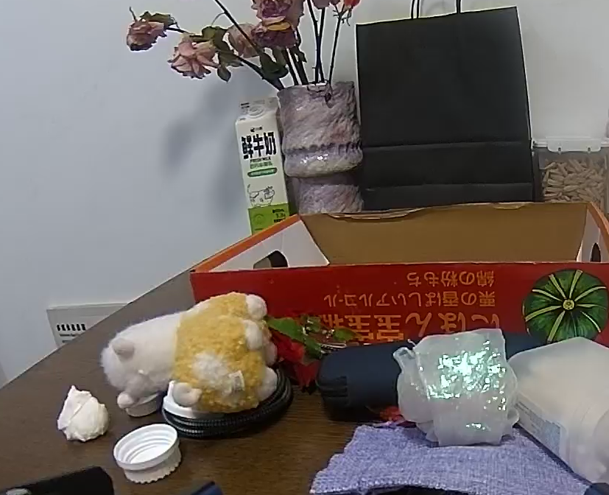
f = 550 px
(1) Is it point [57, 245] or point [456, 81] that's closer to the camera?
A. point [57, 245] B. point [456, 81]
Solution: B
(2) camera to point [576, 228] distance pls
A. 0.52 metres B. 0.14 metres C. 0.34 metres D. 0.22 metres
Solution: A
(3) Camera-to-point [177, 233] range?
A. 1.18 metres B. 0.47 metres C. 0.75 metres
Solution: A
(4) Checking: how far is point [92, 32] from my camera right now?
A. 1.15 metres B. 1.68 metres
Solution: A
